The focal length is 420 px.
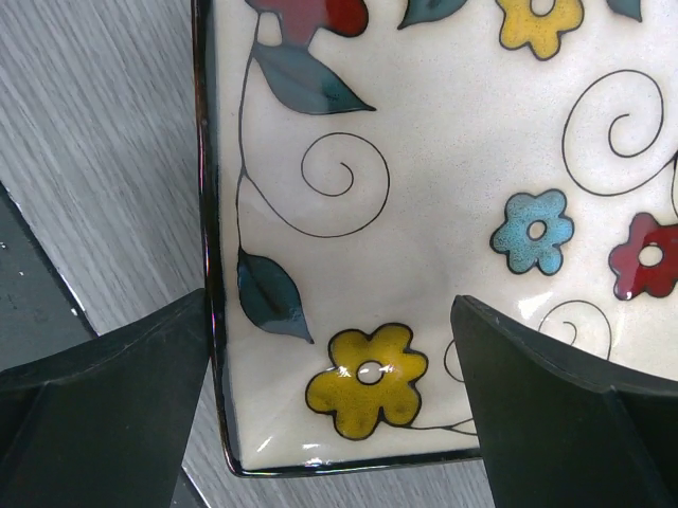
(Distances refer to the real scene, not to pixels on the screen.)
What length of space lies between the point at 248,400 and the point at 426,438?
2.89 inches

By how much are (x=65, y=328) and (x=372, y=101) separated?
0.133 meters

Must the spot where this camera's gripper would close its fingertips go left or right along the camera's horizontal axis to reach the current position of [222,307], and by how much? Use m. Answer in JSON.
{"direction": "left", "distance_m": 0.036}

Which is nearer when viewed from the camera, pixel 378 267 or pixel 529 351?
pixel 529 351

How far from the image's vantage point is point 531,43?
14.0 cm

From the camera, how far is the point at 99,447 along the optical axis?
77 mm

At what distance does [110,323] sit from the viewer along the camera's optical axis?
150 millimetres

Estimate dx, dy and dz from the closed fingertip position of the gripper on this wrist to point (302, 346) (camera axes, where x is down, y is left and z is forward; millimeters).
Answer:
(16, 11, 3)

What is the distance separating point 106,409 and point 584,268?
173 mm

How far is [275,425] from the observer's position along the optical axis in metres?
0.156

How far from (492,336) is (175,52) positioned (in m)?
0.128

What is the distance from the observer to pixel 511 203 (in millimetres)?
156

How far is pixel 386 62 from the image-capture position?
0.133 metres

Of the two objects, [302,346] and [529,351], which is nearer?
[529,351]

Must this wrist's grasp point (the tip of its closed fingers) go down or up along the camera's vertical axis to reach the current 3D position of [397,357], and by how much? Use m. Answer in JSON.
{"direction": "down", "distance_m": 0.023}

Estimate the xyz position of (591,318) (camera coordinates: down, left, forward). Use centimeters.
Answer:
(2.8, -10.8, 17.7)

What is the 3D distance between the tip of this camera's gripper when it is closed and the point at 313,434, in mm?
53

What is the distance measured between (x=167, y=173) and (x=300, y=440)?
109mm

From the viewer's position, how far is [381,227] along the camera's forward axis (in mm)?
150

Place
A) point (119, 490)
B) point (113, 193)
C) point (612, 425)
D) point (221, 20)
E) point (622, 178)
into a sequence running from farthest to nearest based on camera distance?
point (622, 178), point (113, 193), point (221, 20), point (119, 490), point (612, 425)

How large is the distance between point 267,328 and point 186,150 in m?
0.066

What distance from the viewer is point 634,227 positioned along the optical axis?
6.62 inches

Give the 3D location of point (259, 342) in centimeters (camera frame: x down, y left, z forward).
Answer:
(3.1, 2.9, 14.5)

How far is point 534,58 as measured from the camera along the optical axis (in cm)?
14.1

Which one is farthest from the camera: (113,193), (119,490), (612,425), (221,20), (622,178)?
(622,178)

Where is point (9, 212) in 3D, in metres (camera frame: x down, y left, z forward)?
(-0.013, 0.108, 0.133)

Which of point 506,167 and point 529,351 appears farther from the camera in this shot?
point 506,167
